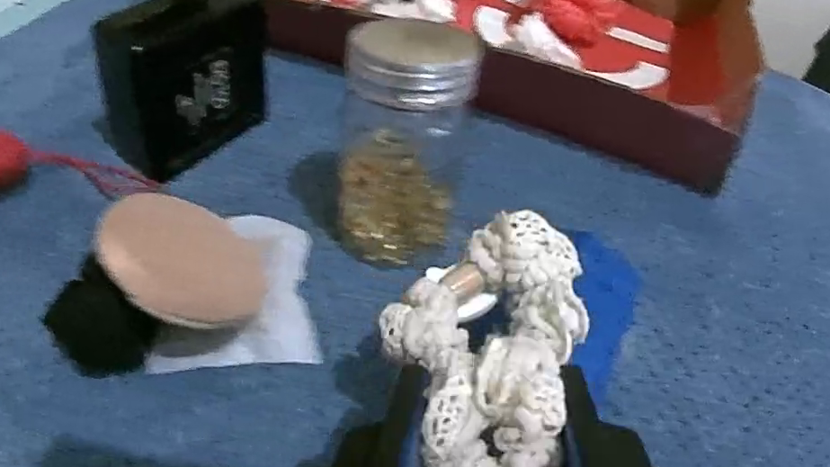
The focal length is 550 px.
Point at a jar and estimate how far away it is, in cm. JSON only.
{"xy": [409, 71], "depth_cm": 14.9}
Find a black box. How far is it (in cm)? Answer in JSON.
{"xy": [180, 58], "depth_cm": 18.2}
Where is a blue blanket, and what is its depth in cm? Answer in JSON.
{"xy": [825, 339], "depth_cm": 20.3}
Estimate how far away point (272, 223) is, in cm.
19.3
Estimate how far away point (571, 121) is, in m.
0.258
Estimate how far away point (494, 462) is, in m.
0.096
